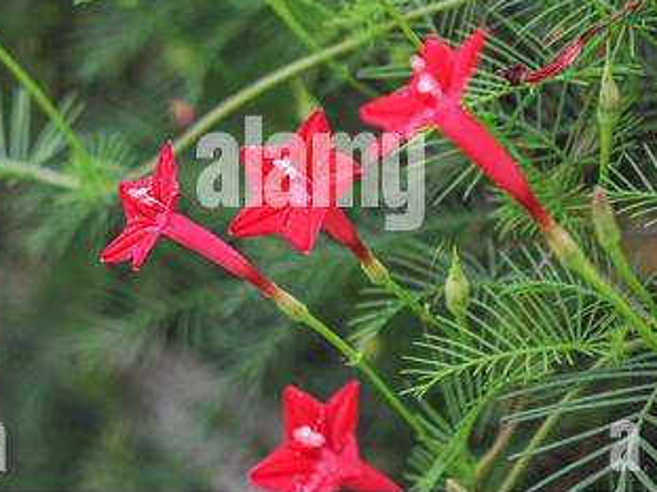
(1) Judging by the image, how wide do you think the flower bud at pixel <457, 288> is? (Unit: m)
Solution: about 0.004 m
(2) would the red trumpet-shaped flower tube at pixel <448, 117> be more than 0.01 m across
Reply YES or NO.
Solution: YES
(3) Estimate the distance from the camera to the red trumpet-shaped flower tube at pixel <448, 117>. (Unit: m)
Solution: about 0.267 m
(4) Need to know how long the flower bud at pixel <457, 288> is before moving on. (Unit: m)
Solution: about 0.011 m
(5) Looking at this photo, what's the depth of the flower bud at pixel <457, 288>? (Unit: m)
Solution: about 0.300 m
